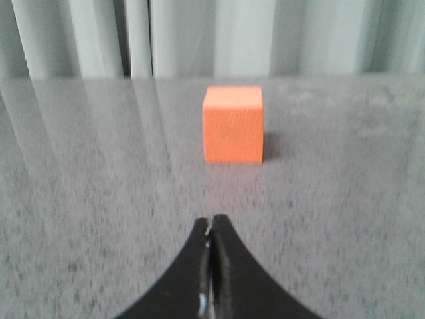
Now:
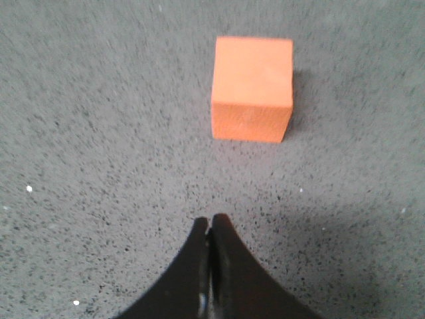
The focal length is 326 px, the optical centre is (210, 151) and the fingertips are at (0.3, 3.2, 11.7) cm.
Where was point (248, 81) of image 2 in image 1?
[230, 99]
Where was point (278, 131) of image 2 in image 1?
[257, 144]
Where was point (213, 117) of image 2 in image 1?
[204, 129]
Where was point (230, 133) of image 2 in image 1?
[219, 152]
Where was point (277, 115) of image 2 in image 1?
[253, 120]
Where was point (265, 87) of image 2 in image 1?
[243, 101]
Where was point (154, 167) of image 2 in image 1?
[155, 185]
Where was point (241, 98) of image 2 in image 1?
[225, 105]
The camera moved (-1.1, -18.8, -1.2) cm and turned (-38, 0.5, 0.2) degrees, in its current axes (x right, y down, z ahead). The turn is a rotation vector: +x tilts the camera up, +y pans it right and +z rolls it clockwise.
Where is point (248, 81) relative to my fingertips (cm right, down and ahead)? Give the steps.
In image 1: (230, 99)
Lens distortion: small
Corrected for the turn = (230, 99) rotated by (38, -0.5, -0.2) degrees = (235, -199)
Parallax in y = -199 - 81 = -280 px
Pixels from centre = -199 - 151 = -350 px
Depth = (focal length · move down - pixels from centre · move ahead) / parallax = (326 · (-18.8) - (-350) · (-1.2)) / (-280) = (-6128.8 - 420) / (-280) = -6548.8 / (-280) = 23.4 cm
Right of the camera = (x - centre x) · depth / focal length = (248 - 210) · 23.4 / 326 = 2.7 cm
Down from the camera = (y - centre y) · depth / focal length = (81 - 151) · 23.4 / 326 = -5.0 cm
From the fingertips = (right, down, depth) - fingertips = (2.7, -5.0, 23.4) - (0.3, 3.2, 11.7) = (2.4, -8.2, 11.7) cm
If I closed now, would that point be between the fingertips? no
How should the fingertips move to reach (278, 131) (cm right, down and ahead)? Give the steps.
In image 1: (257, 144)
Lens distortion: small
Corrected for the turn = (257, 144) rotated by (38, -0.5, -0.2) degrees = (267, -115)
Parallax in y = -115 - 131 = -246 px
Pixels from centre = -115 - 151 = -266 px
Depth = (focal length · move down - pixels from centre · move ahead) / parallax = (326 · (-18.8) - (-266) · (-1.2)) / (-246) = (-6128.8 - 319.2) / (-246) = -6448 / (-246) = 26.2 cm
Right of the camera = (x - centre x) · depth / focal length = (278 - 210) · 26.2 / 326 = 5.5 cm
Down from the camera = (y - centre y) · depth / focal length = (131 - 151) · 26.2 / 326 = -1.6 cm
From the fingertips = (right, down, depth) - fingertips = (5.5, -1.6, 26.2) - (0.3, 3.2, 11.7) = (5.2, -4.8, 14.5) cm
If I closed now, would that point be between the fingertips? no
